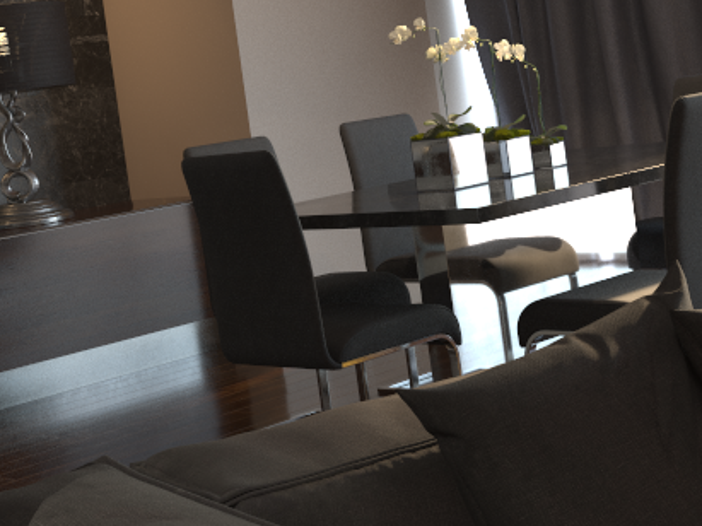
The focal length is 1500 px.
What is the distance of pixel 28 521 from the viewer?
1557mm

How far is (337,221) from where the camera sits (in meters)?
3.99

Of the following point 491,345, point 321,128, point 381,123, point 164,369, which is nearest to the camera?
point 491,345

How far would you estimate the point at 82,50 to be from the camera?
7100mm

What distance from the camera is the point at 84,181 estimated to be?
7.11 metres

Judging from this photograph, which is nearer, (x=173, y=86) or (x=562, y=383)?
(x=562, y=383)

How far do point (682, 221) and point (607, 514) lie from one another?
75.8 inches

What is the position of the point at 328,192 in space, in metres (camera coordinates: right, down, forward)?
(-0.10, -0.33, 6.92)

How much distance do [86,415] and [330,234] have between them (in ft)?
5.49

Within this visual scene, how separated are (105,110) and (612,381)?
5644 mm

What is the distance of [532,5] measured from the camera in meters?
7.33

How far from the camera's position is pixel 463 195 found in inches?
159

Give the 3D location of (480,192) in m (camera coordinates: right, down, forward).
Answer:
(0.35, -0.19, 4.07)

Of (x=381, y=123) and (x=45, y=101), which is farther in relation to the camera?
(x=45, y=101)

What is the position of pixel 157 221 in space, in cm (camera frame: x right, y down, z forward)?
(-84, -18, 654)

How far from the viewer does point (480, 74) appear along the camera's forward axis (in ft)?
25.6

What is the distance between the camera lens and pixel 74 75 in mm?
6461

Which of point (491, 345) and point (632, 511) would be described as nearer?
point (632, 511)

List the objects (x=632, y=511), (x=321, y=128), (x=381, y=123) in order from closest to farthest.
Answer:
(x=632, y=511)
(x=381, y=123)
(x=321, y=128)

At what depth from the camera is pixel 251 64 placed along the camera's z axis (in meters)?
6.57

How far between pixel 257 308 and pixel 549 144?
1218mm

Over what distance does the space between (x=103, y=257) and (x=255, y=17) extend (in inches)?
49.2

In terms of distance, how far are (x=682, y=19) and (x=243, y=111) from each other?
2084 millimetres
